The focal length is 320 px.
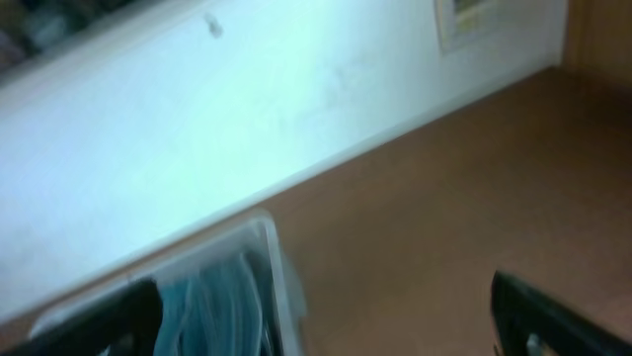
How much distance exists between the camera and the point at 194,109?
560mm

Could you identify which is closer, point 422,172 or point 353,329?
point 353,329

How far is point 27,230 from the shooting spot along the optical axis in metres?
0.62

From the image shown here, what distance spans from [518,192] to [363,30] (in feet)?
1.17

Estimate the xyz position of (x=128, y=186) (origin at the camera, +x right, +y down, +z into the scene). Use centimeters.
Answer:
(-35.8, 1.9, 61.9)

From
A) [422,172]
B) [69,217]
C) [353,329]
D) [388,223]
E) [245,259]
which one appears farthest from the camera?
[69,217]

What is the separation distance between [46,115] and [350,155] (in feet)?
1.75

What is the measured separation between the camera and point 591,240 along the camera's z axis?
0.39m

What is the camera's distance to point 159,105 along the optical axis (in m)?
0.54

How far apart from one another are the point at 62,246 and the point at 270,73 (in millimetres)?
566

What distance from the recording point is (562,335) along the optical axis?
0.07 m

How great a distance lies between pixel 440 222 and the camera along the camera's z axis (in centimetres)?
48.6

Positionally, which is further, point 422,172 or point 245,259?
point 422,172

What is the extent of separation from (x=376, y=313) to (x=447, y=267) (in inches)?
4.54

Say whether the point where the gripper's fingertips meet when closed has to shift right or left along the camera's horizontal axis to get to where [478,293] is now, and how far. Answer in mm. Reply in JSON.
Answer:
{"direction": "right", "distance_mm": 207}

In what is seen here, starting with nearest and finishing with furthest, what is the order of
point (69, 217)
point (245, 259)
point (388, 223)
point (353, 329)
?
point (245, 259)
point (353, 329)
point (388, 223)
point (69, 217)

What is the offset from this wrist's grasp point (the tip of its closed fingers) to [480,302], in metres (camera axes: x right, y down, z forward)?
(0.205, 0.119, 0.295)

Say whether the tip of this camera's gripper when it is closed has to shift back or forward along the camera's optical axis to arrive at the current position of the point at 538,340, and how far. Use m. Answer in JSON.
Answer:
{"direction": "back", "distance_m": 0.021}

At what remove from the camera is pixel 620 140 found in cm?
47.0

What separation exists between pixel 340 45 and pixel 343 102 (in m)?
0.11

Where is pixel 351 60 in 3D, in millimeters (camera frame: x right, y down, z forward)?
(68, -206, 570)

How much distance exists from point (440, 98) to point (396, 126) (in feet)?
0.35

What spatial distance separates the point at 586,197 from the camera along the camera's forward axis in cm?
43.1

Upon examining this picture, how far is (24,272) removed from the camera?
26.78 inches

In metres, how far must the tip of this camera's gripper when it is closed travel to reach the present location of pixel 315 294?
0.41

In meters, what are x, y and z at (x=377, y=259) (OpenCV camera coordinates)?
(0.097, 0.125, 0.482)

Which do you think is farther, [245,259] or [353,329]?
[353,329]
